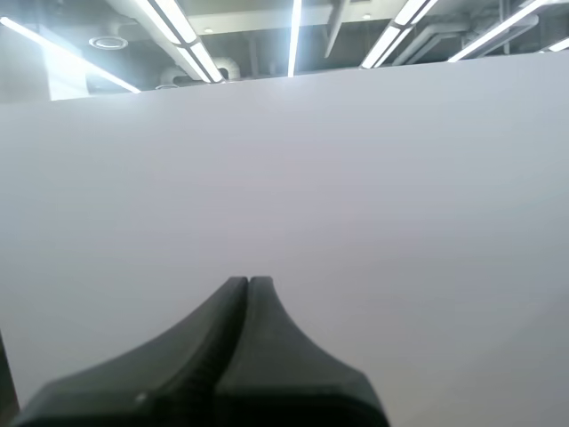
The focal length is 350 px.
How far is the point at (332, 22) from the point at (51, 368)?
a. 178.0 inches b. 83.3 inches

a.

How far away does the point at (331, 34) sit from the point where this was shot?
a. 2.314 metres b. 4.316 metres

b.

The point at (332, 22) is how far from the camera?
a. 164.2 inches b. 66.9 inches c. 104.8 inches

a.

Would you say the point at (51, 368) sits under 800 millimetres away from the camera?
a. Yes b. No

a.

